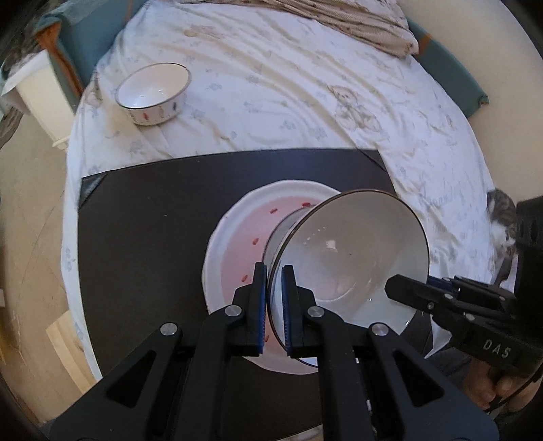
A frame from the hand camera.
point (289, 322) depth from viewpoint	7.2 centimeters.
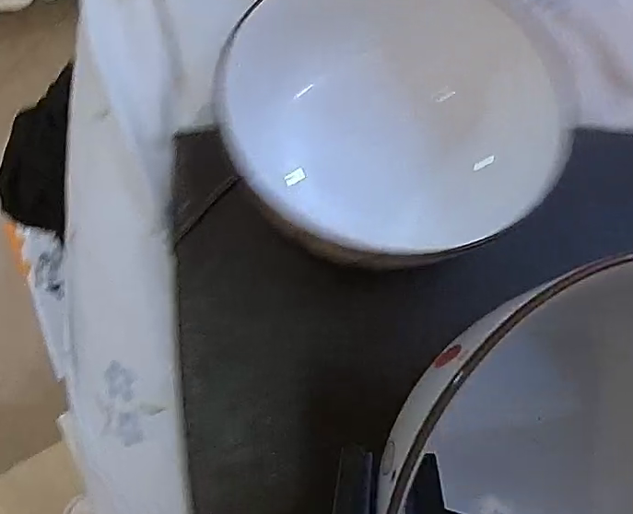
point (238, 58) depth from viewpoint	17.3 centimeters.
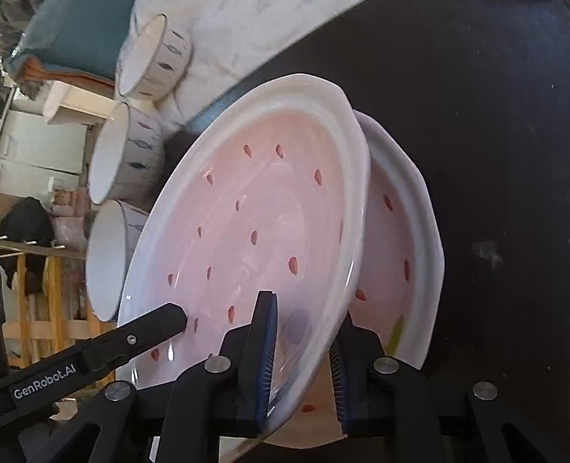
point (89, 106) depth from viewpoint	83.1 centimeters.
